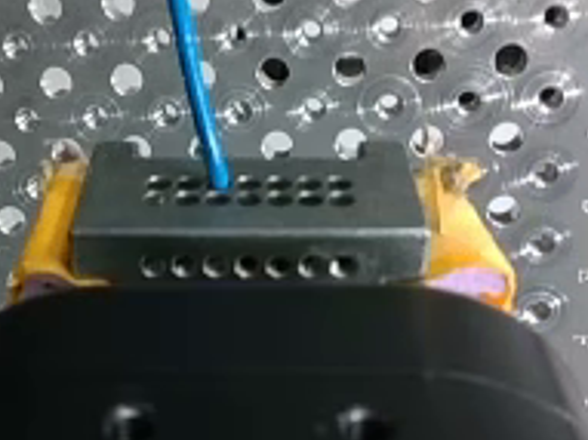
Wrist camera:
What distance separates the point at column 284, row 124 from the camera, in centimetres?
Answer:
That's 25.1 cm.
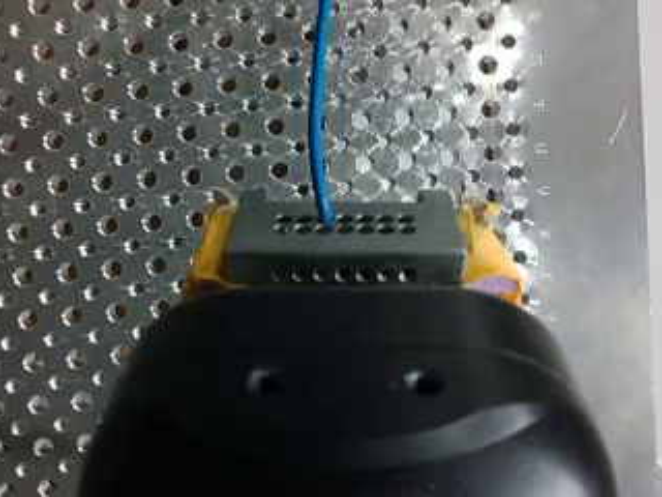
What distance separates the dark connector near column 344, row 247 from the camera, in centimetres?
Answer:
That's 11.2 cm.
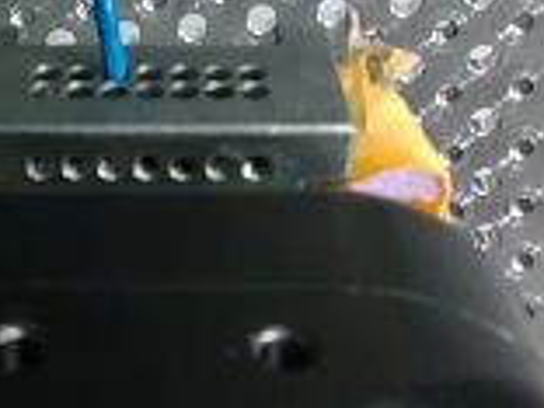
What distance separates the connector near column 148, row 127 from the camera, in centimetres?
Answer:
That's 10.9 cm.
